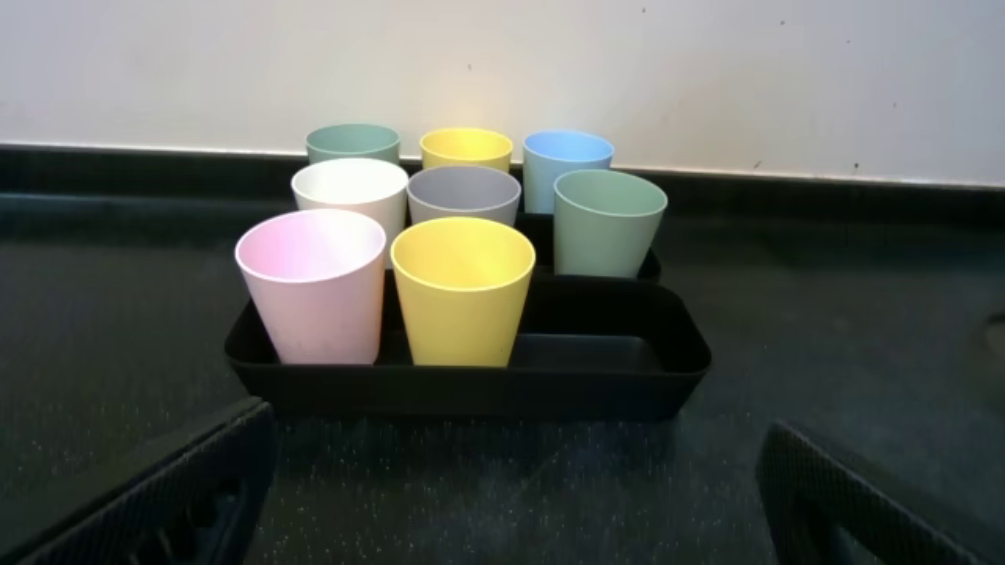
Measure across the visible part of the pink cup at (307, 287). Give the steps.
Physical size: about 6.6 cm
Opposite edges: (247, 287), (382, 287)
Apparent size = 382 - 247 = 135 px
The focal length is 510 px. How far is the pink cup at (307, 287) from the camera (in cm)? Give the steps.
Distance from the camera = focal length * physical size / apparent size = 510 * 6.6 / 135 = 24.9 cm
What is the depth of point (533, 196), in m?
0.413
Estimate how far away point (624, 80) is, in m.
0.439
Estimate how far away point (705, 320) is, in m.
0.366
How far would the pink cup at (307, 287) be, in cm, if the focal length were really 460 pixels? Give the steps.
Distance from the camera = focal length * physical size / apparent size = 460 * 6.6 / 135 = 22.5 cm
